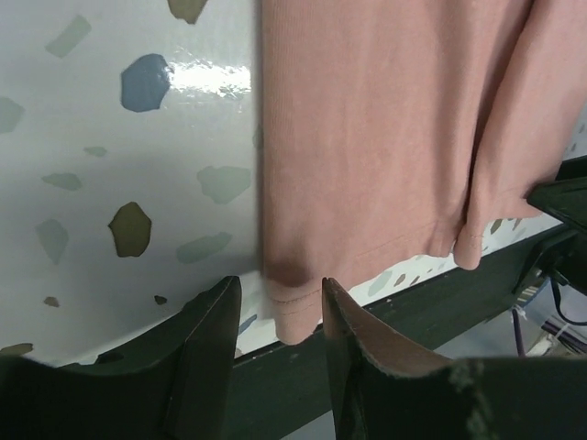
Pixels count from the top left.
depth of the spot at (181, 148)
Reply in plain English. Depth: 4.2 inches.
What's the camera's distance to the spot at (80, 81)? Reply in plain English. Depth: 3.3 inches.
Of the two, the spot at (542, 128) and the spot at (354, 251), which is closest to the camera? Reply in plain English. Pretty sure it's the spot at (354, 251).
depth of the spot at (129, 234)
Reply in plain English. It's about 4.4 inches away.
I need to know if the spot at (121, 226) is closer than 2 inches to the camera. Return a boolean. false
Camera-to-spot at (546, 48) range? Reply in plain English. The spot at (546, 48) sits about 6.2 inches away.
dist the spot at (80, 81) to the spot at (542, 128)? Reply in plain English. roughly 9.0 inches
